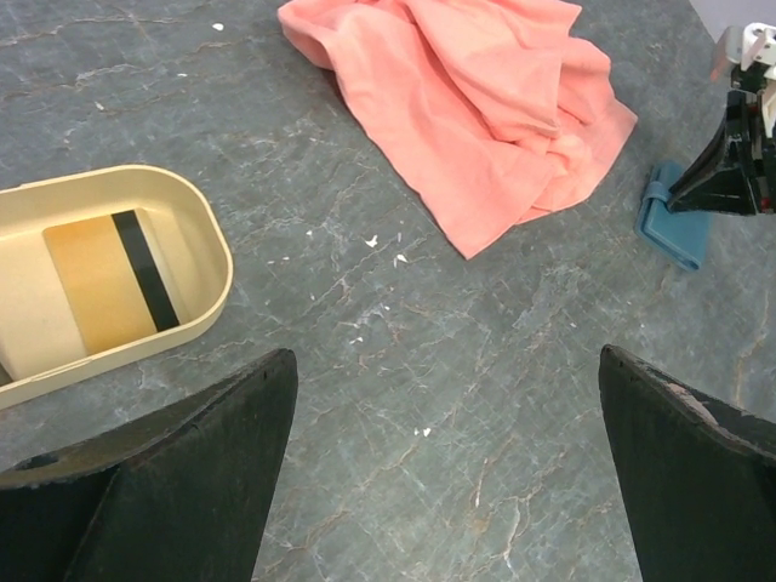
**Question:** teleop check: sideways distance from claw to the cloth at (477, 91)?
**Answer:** 24 mm right

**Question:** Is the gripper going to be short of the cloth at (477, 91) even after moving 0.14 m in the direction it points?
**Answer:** yep

